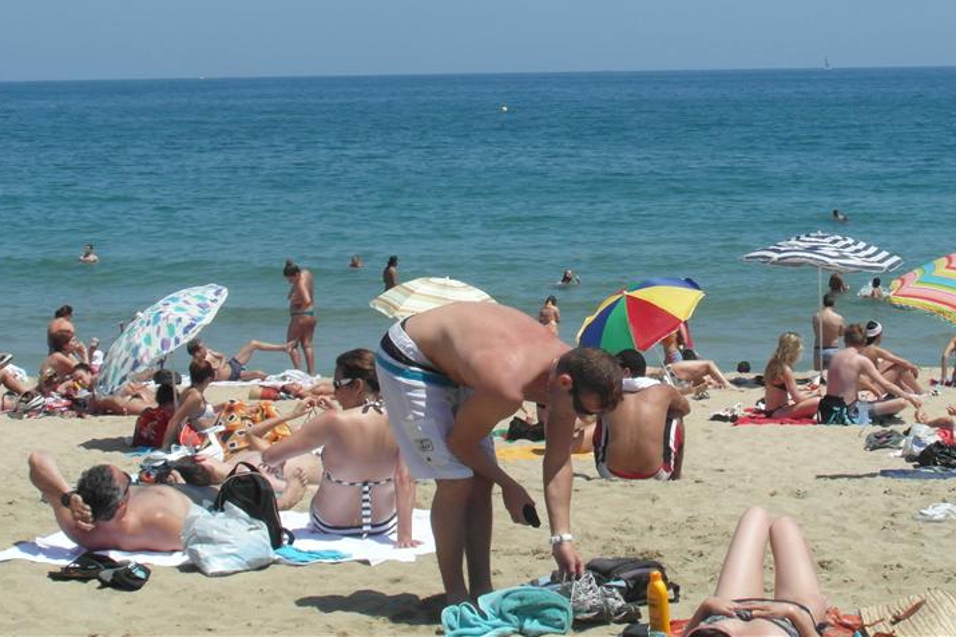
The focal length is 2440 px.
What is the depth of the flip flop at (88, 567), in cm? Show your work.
Edges: (49, 578), (117, 560)
Physical size ~ 30.4 cm
Size in pixels = sqrt((117 - 49)**2 + (578 - 560)**2) = 70 px
Depth = focal length * physical size / size in pixels = 2440 * 30.4 / 70 = 1059.7 cm
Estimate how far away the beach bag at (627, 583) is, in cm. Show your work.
Edges: (586, 571), (665, 567)
Physical size ~ 28.0 cm
Size in pixels = sqrt((665 - 586)**2 + (571 - 567)**2) = 79 px
Depth = focal length * physical size / size in pixels = 2440 * 28.0 / 79 = 864.8 cm
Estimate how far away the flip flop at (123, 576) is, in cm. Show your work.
Edges: (96, 576), (150, 576)
Physical size ~ 20.4 cm
Size in pixels = 150 - 96 = 54 px
Depth = focal length * physical size / size in pixels = 2440 * 20.4 / 54 = 921.8 cm
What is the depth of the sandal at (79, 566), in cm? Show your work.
Edges: (49, 579), (116, 560)
Physical size ~ 30.3 cm
Size in pixels = sqrt((116 - 49)**2 + (579 - 560)**2) = 70 px
Depth = focal length * physical size / size in pixels = 2440 * 30.3 / 70 = 1056.2 cm
